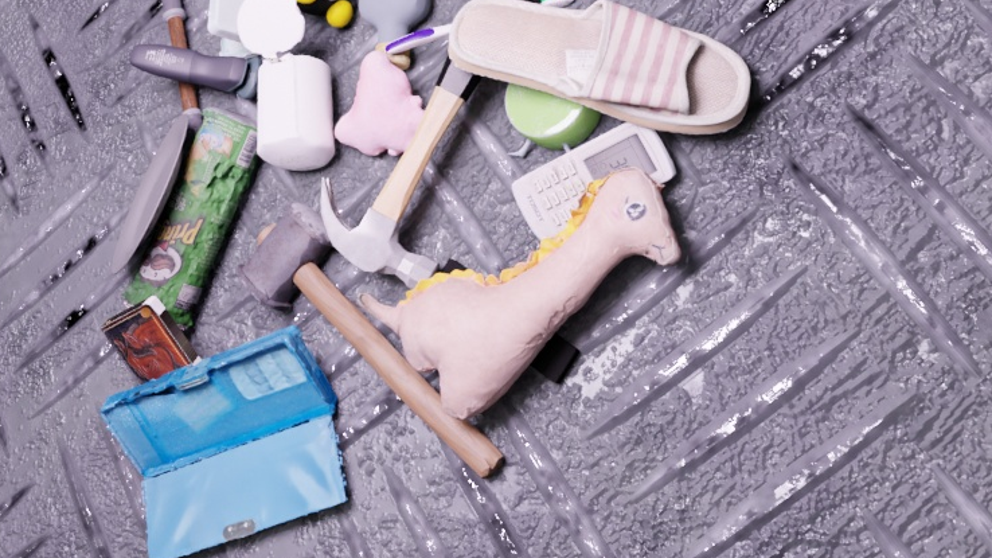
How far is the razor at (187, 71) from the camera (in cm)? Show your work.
Edges: (131, 64), (257, 79)
Real size across the line of sight ≈ 13.5 cm
Apparent size = √((257 - 131)² + (79 - 64)²) = 127 px
Focal length ≈ 1230 px
Depth = focal length × real size / apparent size = 1230 × 13.5 / 127 = 130.7 cm
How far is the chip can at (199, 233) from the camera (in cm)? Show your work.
Edges: (241, 118), (162, 302)
Real size across the line of sight ≈ 20.4 cm
Apparent size = √((241 - 162)² + (302 - 118)²) = 200 px
Depth = focal length × real size / apparent size = 1230 × 20.4 / 200 = 125.5 cm
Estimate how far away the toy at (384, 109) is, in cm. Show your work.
Edges: (384, 52), (346, 145)
Real size across the line of sight ≈ 9.7 cm
Apparent size = √((384 - 346)² + (145 - 52)²) = 100 px
Depth = focal length × real size / apparent size = 1230 × 9.7 / 100 = 119.3 cm
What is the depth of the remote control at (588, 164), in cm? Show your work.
Edges: (521, 214), (665, 145)
Real size across the line of sight ≈ 13.8 cm
Apparent size = √((665 - 521)² + (214 - 145)²) = 160 px
Depth = focal length × real size / apparent size = 1230 × 13.8 / 160 = 106.1 cm
